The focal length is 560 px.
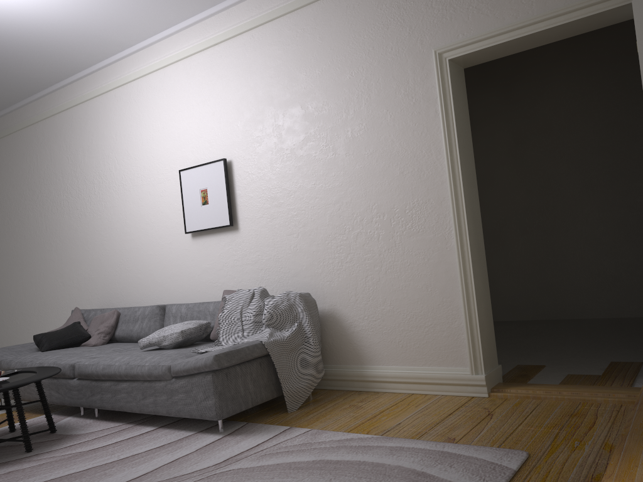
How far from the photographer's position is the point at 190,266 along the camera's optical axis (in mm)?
5038

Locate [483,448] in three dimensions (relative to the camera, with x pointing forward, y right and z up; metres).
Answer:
(2.63, 0.66, -0.98)

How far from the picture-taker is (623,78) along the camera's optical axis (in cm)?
605

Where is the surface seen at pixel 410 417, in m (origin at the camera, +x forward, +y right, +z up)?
(3.30, 0.40, -1.04)

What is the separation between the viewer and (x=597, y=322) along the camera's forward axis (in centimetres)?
601

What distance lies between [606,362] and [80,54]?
212 inches

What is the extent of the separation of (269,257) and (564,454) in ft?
8.86

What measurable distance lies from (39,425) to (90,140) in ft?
9.98

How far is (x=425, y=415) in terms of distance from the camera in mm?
3292

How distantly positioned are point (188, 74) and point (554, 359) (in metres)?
3.95

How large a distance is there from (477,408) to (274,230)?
2086mm

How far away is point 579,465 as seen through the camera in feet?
7.69

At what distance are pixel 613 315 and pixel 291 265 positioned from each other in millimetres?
3915

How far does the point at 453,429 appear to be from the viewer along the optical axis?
2.98m

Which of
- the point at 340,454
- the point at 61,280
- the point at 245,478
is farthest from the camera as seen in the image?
the point at 61,280

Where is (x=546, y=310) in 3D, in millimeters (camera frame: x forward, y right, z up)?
(6587, 2403, -814)

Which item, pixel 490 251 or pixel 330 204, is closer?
pixel 330 204

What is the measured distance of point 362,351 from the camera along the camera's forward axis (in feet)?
13.3

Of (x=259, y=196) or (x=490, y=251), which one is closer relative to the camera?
(x=259, y=196)

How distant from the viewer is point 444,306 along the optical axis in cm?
368

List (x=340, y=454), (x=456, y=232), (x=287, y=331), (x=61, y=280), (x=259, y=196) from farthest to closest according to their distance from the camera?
(x=61, y=280)
(x=259, y=196)
(x=287, y=331)
(x=456, y=232)
(x=340, y=454)

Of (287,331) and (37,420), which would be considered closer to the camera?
(287,331)

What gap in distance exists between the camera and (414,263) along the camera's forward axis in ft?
12.4
